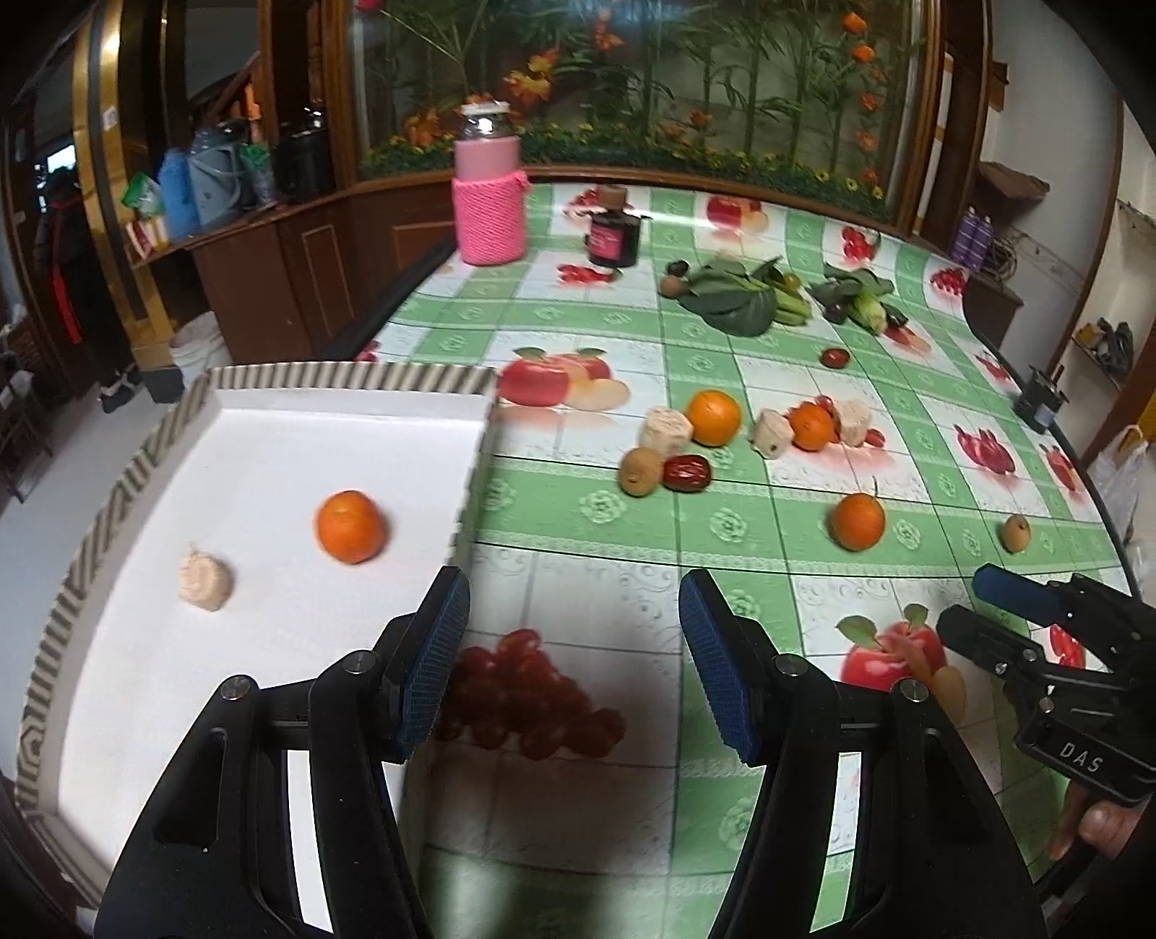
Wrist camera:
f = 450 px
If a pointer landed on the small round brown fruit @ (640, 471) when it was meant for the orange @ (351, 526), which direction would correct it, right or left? left
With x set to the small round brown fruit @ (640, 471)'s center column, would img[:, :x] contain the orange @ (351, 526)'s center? yes
